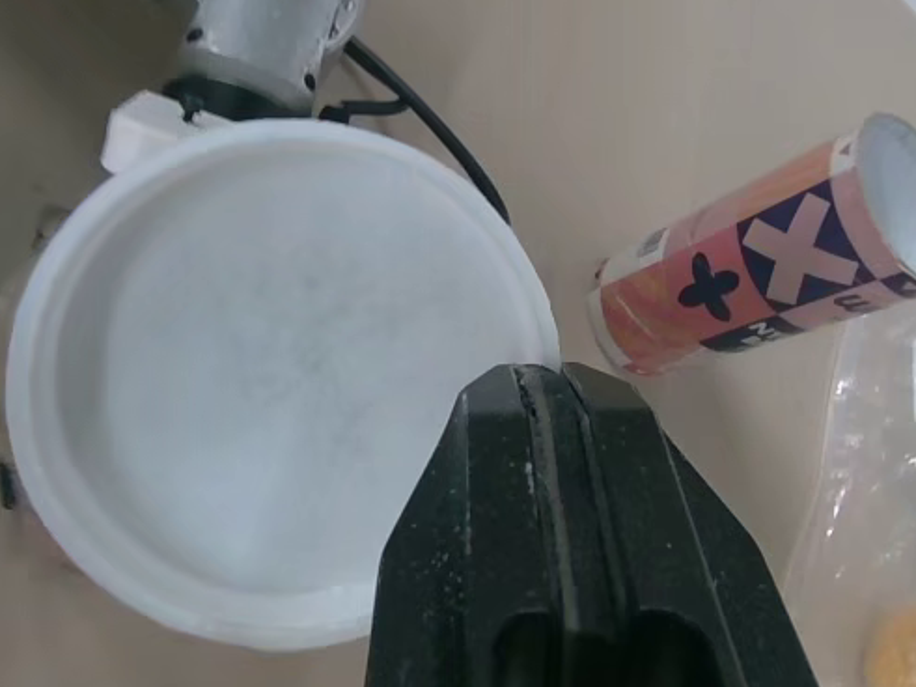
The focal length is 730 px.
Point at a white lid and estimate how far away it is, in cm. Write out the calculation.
Pixel: (258, 322)
Edge pixels: (102, 583), (415, 151)
Apparent span = √((415 − 102)² + (583 − 151)²) = 533 px
True span ≈ 6.9 cm
Depth = focal length × true span / apparent span = 730 × 6.9 / 533 = 9.5 cm
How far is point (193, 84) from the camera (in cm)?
21.4
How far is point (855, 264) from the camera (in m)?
0.248
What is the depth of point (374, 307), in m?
0.109
